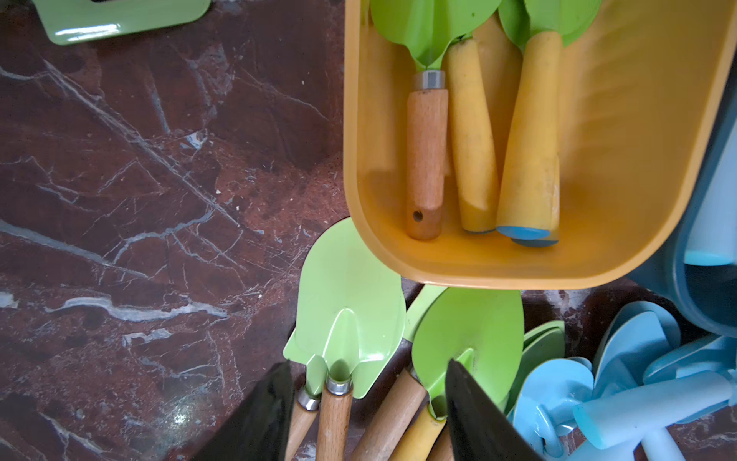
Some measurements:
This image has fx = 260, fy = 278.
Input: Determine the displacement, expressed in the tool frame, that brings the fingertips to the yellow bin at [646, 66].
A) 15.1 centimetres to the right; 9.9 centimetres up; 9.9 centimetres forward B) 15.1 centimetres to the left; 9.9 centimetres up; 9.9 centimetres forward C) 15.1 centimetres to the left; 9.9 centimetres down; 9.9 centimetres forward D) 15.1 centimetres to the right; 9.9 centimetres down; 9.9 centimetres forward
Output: A
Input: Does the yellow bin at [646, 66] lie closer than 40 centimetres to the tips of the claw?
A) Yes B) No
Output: A
